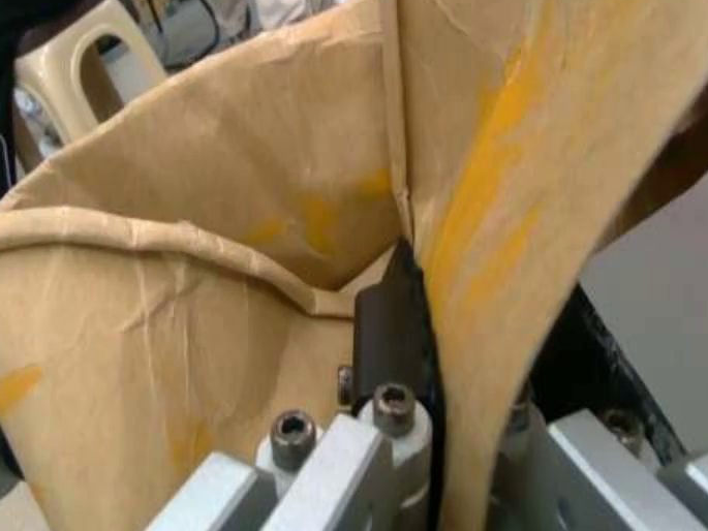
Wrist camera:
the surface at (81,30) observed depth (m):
1.181
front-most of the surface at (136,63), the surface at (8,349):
surface at (8,349)
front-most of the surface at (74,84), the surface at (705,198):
surface at (705,198)
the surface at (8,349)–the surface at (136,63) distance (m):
1.399
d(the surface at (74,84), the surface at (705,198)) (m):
1.267
